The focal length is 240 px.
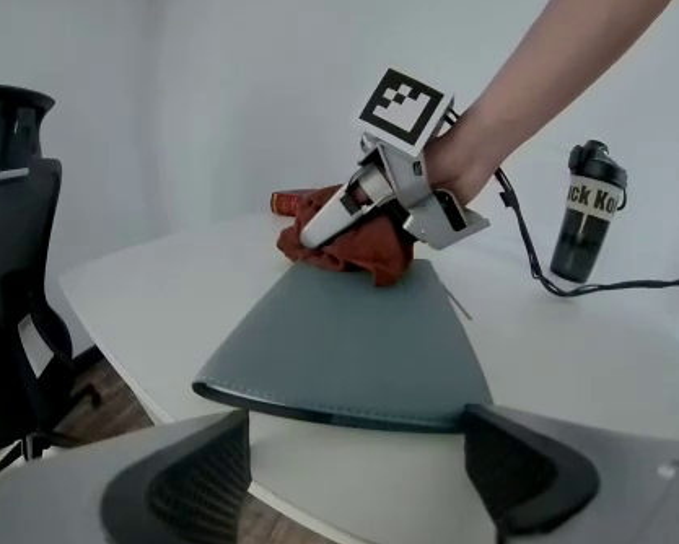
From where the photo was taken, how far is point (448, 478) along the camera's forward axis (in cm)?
7.9

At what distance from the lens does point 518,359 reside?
152 mm

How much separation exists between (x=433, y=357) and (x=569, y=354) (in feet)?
0.509

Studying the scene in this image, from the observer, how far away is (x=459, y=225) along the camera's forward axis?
0.210 meters

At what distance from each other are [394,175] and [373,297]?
107 millimetres

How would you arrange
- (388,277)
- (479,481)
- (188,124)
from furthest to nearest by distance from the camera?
(188,124), (388,277), (479,481)

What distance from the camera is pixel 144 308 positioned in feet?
0.644

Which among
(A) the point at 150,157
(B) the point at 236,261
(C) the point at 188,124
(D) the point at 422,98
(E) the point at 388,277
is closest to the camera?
(D) the point at 422,98

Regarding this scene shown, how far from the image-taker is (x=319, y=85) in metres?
0.612

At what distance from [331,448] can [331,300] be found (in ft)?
0.265

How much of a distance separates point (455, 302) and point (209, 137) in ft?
3.273

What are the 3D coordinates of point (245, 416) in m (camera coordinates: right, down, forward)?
(-0.035, 0.051, 0.077)

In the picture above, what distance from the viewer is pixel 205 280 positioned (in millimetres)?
253

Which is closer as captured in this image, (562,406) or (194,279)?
(562,406)

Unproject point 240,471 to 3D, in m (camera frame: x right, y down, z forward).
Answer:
(-0.035, 0.067, 0.066)

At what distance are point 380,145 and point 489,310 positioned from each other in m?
0.186

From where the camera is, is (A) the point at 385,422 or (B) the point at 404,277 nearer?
(A) the point at 385,422

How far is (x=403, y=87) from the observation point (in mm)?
169

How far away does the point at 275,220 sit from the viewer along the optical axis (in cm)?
52.3

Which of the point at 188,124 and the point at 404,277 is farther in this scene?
the point at 188,124

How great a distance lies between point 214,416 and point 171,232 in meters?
1.301

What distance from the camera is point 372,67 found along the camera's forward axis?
54.4 cm

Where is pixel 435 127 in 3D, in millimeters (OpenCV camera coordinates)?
(74, -116, 174)
